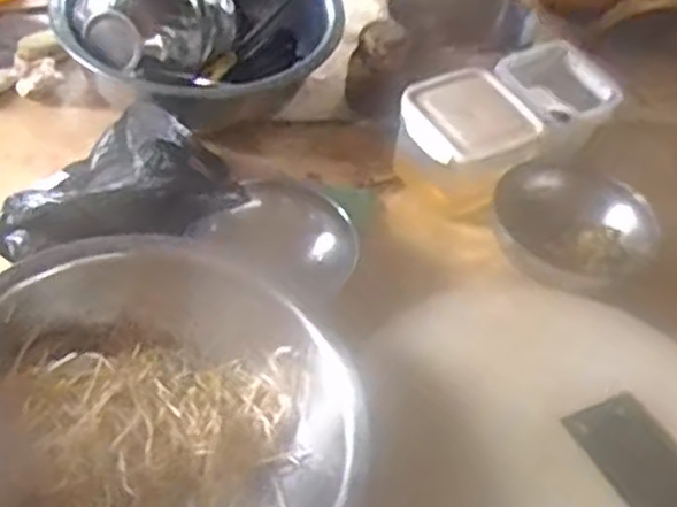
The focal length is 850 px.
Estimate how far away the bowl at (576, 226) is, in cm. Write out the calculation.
Edge pixels: (494, 226), (660, 226)
Actual size ≈ 18.3 cm
Size in pixels = 660 - 494 = 166 px
Distance = focal length · actual size / size in pixels = 850 · 18.3 / 166 = 93.7 cm
